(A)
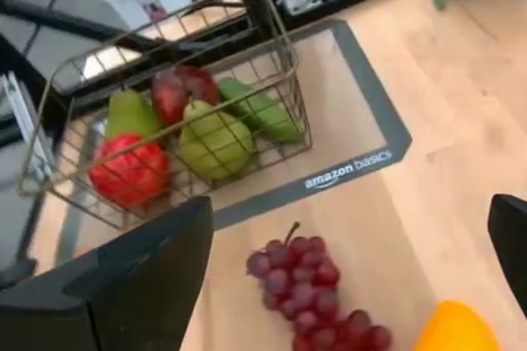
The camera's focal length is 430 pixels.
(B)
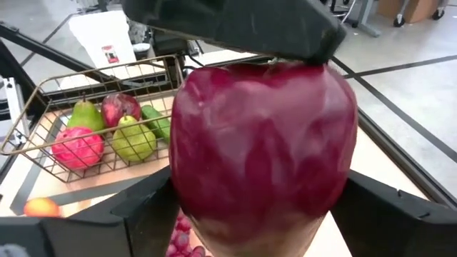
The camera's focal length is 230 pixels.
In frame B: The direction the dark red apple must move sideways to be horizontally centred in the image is right.
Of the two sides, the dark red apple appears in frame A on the left.
